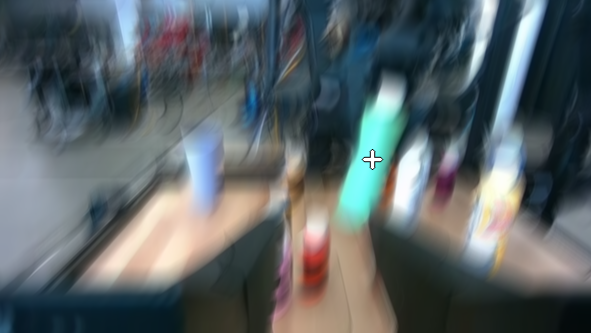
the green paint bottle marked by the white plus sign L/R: Right.
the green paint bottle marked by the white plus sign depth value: 33.0cm.
